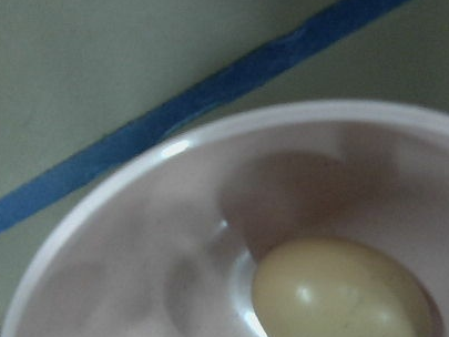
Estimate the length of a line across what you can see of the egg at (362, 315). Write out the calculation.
Physical span ≈ 6.1 cm
Edges: (253, 283), (430, 336)
Apparent span = sqrt((430 - 253)^2 + (336 - 283)^2) = 185 px
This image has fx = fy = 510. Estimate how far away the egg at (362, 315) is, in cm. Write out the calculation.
Depth = focal length * physical span / apparent span = 510 * 6.1 / 185 = 16.8 cm
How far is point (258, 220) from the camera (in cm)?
17.3
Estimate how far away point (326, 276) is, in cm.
15.8
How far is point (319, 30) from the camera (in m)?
0.162
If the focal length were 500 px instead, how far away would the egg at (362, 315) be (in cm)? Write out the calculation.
Depth = focal length * physical span / apparent span = 500 * 6.1 / 185 = 16.5 cm
